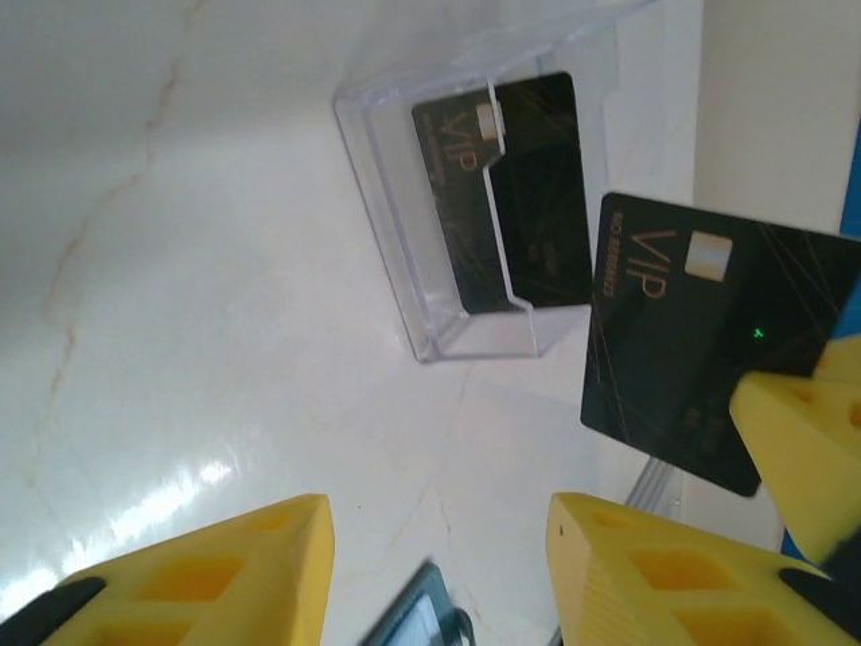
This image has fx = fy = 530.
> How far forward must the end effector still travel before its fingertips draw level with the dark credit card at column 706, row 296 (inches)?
1.8 in
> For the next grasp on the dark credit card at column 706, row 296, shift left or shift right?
Right
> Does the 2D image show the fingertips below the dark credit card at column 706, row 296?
Yes
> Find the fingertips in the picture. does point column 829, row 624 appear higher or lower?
Lower
